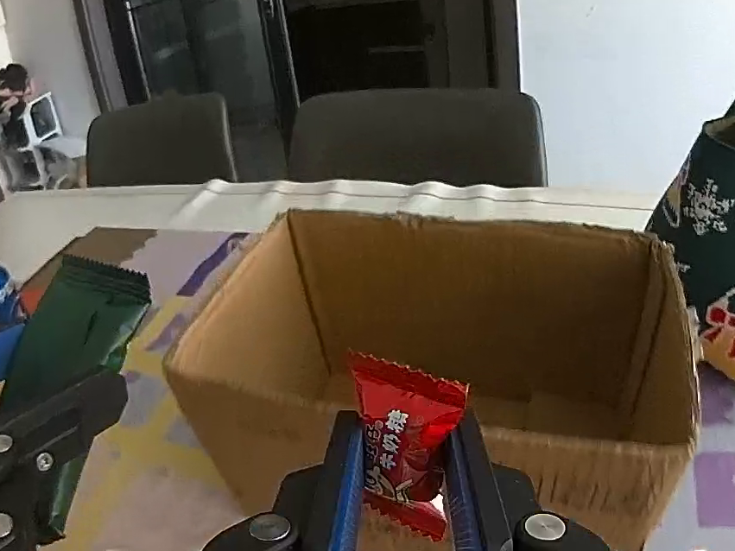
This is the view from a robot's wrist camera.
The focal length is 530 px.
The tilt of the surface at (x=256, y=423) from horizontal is 90°.
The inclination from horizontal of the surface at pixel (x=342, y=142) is 63°.
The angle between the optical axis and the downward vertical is 56°.
